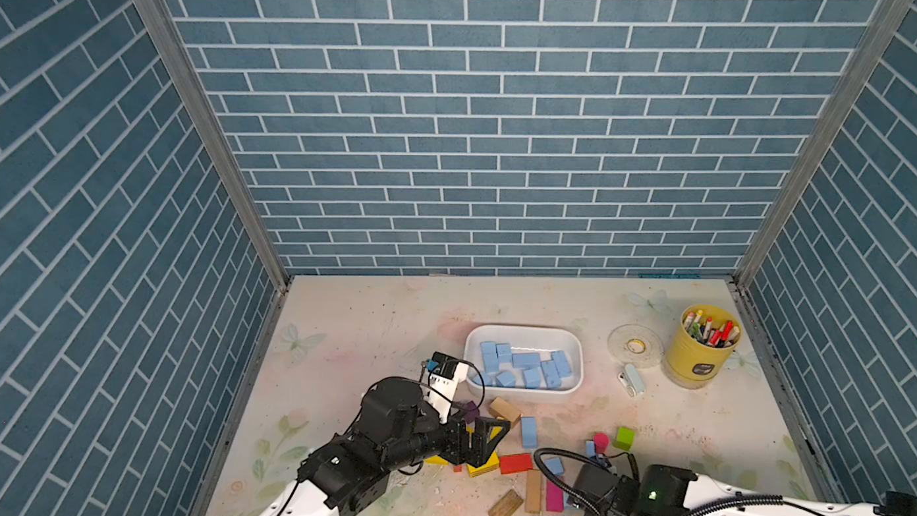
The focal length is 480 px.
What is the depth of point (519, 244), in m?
1.186
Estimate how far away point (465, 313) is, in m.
1.168
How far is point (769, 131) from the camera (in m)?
0.975
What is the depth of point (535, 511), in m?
0.862
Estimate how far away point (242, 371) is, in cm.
110.2
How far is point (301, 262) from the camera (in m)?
1.233
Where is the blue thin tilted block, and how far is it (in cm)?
(552, 379), 103.4 cm
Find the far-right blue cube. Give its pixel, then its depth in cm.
(533, 377), 102.9 cm
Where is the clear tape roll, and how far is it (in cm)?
(639, 346), 110.0 cm
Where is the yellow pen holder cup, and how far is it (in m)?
(705, 337), 0.999 m
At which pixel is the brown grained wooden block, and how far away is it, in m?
(504, 507), 0.857 m
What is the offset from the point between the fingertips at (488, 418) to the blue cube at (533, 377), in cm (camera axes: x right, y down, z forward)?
9.1, -3.0, 27.7
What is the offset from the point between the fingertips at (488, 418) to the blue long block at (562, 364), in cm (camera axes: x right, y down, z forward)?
15.7, -5.6, 30.6
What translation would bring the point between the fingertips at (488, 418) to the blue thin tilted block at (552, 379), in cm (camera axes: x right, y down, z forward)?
13.3, -2.7, 28.2
